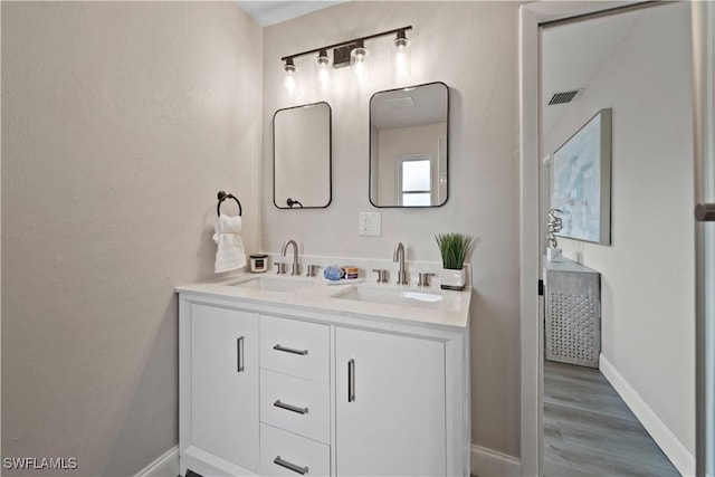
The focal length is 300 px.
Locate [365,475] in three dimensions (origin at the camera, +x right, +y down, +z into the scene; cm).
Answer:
(3, 85, 106)

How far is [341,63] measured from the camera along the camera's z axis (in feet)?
5.65

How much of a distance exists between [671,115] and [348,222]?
1410 mm

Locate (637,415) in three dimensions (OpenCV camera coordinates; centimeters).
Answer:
(116, 73, 124)

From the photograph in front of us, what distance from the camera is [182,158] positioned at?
4.82ft

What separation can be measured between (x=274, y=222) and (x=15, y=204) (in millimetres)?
1141

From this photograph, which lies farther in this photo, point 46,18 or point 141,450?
point 141,450

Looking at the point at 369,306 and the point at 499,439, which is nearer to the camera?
the point at 369,306

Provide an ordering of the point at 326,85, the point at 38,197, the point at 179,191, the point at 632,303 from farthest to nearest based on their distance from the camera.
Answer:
the point at 326,85
the point at 179,191
the point at 632,303
the point at 38,197

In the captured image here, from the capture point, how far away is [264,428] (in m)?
1.24

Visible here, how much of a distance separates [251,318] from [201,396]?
19.9 inches

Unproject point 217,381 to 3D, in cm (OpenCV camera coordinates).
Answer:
(-64, 65, 135)

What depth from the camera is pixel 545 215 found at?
1.33m

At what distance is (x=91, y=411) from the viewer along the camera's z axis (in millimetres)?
1136

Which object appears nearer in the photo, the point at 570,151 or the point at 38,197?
the point at 38,197

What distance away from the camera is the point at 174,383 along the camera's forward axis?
4.77 feet

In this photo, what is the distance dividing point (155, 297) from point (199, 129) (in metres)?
0.87

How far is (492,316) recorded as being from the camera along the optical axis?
1.42 metres

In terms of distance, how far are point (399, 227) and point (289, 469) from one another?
1180 mm

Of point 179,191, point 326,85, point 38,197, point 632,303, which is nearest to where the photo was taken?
point 38,197

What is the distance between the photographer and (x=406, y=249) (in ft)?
5.24

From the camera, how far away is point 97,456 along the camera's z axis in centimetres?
115

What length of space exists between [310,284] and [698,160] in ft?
4.80
